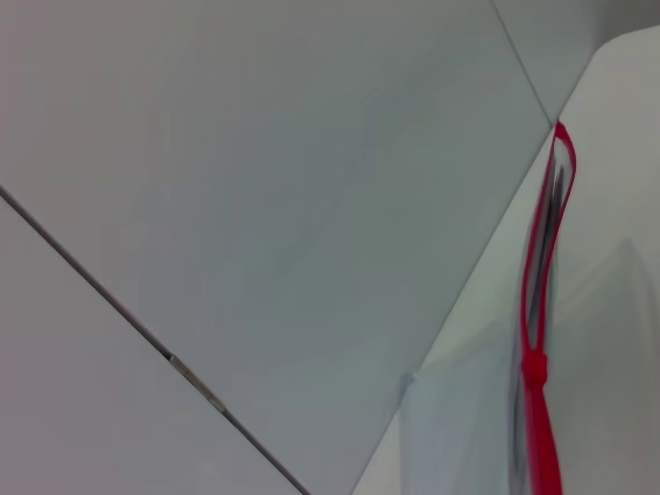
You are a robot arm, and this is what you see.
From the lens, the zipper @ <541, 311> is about 47 cm away.
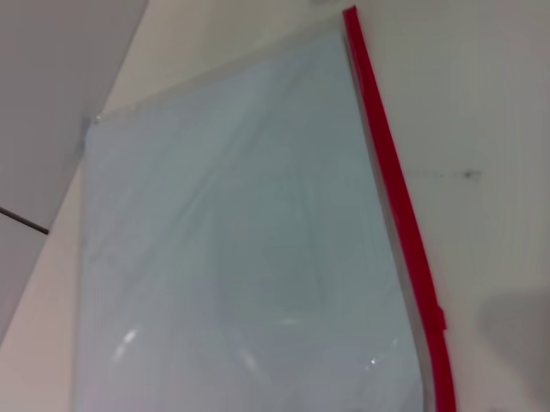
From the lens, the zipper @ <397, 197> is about 29 cm away.
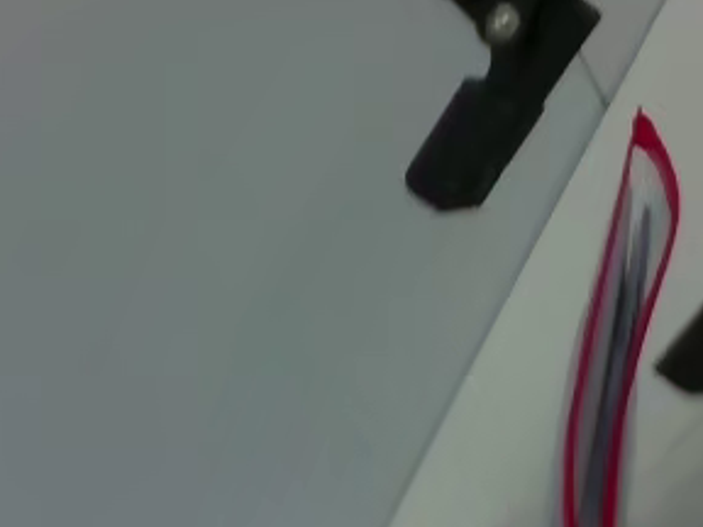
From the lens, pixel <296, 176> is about 50 cm away.
